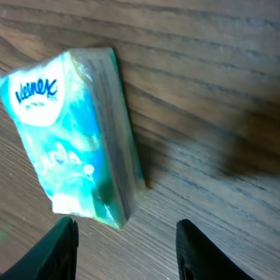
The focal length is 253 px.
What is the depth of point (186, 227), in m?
0.084
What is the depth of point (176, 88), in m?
0.098
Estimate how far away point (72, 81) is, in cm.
8.9
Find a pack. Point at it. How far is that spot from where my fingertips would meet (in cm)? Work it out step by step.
Where the fingertips would meet: pixel (132, 231), depth ≈ 9.5 cm
Pack: pixel (73, 133), depth ≈ 9.5 cm
Forward = object depth - fingertip depth = 9.5 - 9.5 = 0.0 cm
Right of the fingertips ≈ -2.2 cm
Down from the fingertips ≈ -3.7 cm
Distance = sqrt(forward^2 + right^2 + down^2) = sqrt(0.0^2 + (-2.2)^2 + (-3.7)^2) = 4.3 cm
